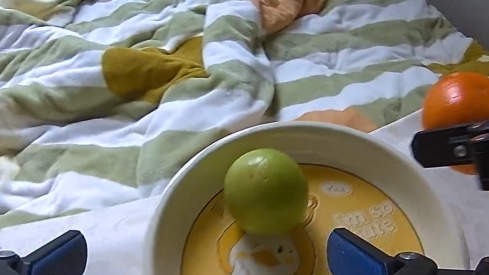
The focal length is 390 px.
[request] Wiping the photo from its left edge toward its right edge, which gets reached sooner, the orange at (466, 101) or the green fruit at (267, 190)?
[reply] The green fruit.
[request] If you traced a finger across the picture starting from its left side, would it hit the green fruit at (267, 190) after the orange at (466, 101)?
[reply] No.
